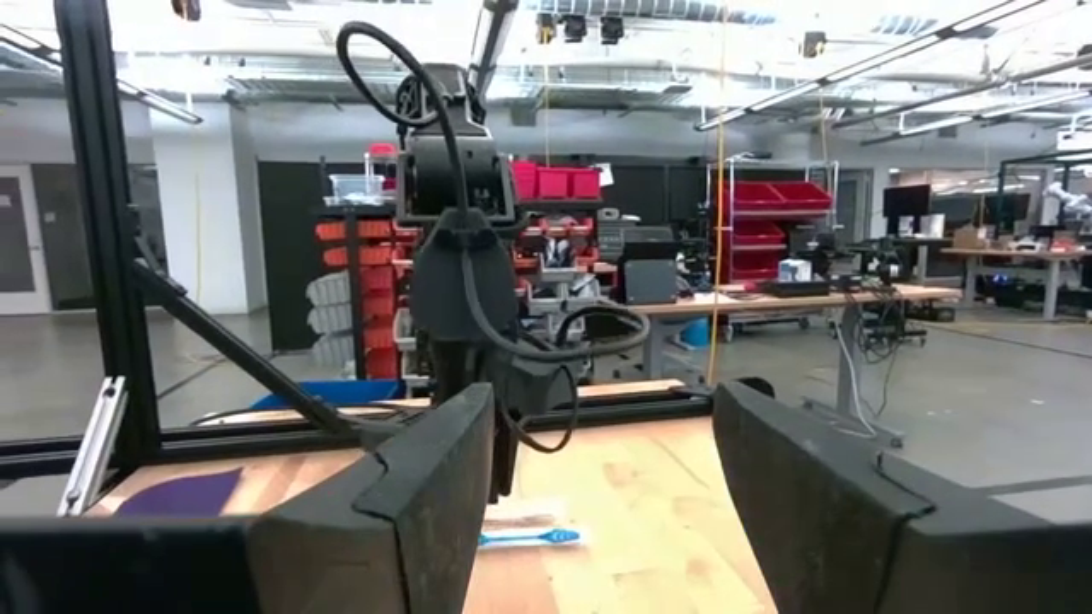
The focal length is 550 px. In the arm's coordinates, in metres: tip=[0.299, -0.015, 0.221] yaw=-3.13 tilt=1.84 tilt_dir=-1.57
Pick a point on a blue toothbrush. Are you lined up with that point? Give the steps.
Blue toothbrush: at (558, 536)
Spot straight below the gripper: below the picture
Offset right in the picture ≈ -0.009 m
Offset up in the picture ≈ 0.345 m
Picture right, in the arm's axes = (cos(yaw), sin(yaw)) = (cos(-3.13), sin(-3.13)) = (-1.000, -0.012)
Picture up, in the arm's axes = (-sin(yaw), cos(yaw)) = (0.012, -1.000)
Move = offset right × picture right + offset up × picture up = -0.009 × (-1.000, -0.012) + 0.345 × (0.012, -1.000) = (0.013, -0.345) m
Goal = tip + move = (0.299, -0.015) + (0.013, -0.345) = (0.312, -0.360) m
Distance to move = √(0.013² + (-0.345)²) = 0.345 m
Lined up (within 0.02 m)? 0.345 ≥ 0.02, so no
